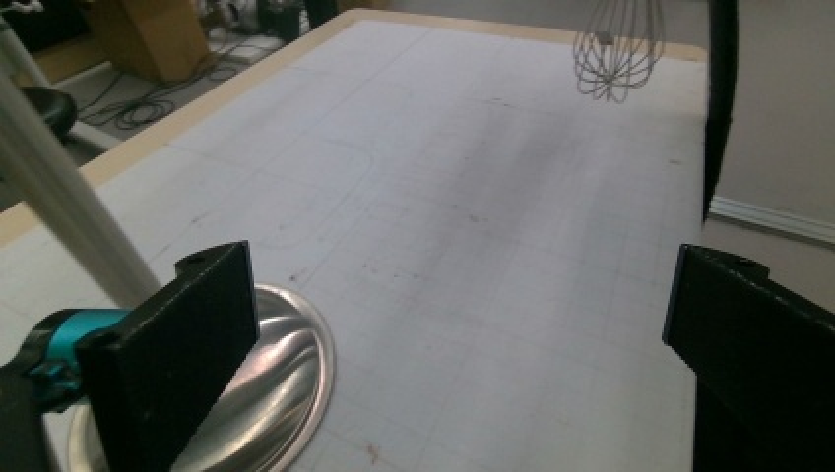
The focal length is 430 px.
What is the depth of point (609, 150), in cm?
40.2
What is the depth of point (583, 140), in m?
0.415
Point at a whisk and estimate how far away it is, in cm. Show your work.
Pixel: (619, 46)
Edges: (574, 51), (662, 51)
Apparent span = 662 - 574 = 88 px
Real span: about 11.6 cm
Distance from the camera = focal length * real span / apparent span = 430 * 11.6 / 88 = 56.7 cm
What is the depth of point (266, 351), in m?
0.261
